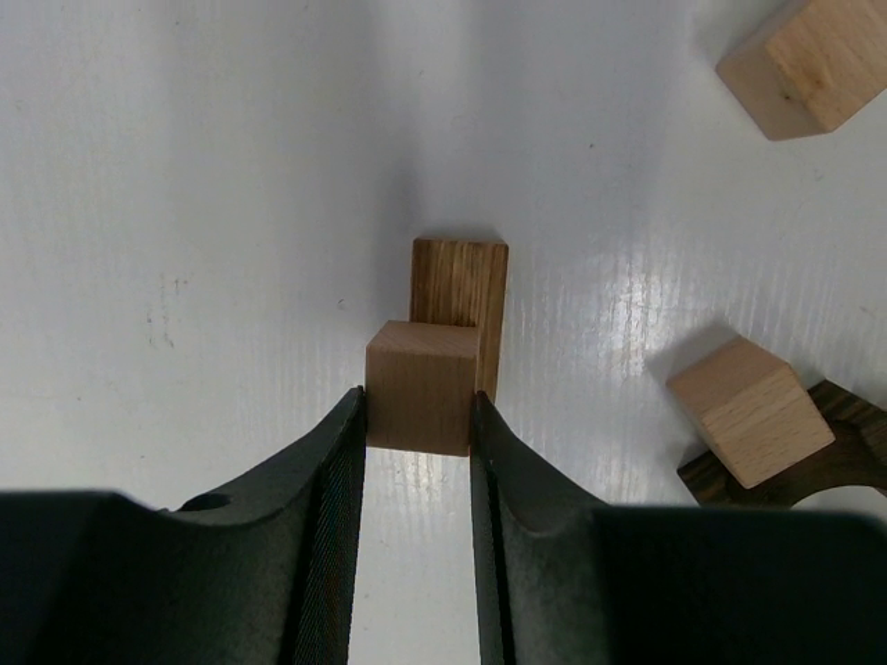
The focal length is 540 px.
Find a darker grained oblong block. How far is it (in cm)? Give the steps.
Pixel: (460, 283)
Opposite edges: (410, 314), (503, 319)
Size in the image = √((503 − 410)² + (319 − 314)²) = 93 px
Actual size ≈ 3.1 cm
Depth = focal length × actual size / size in the image = 540 × 3.1 / 93 = 18.0 cm
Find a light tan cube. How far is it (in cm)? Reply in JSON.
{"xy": [419, 363], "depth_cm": 14.5}
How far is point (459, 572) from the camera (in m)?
0.21
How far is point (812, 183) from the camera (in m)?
0.17
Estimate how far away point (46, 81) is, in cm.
17.5
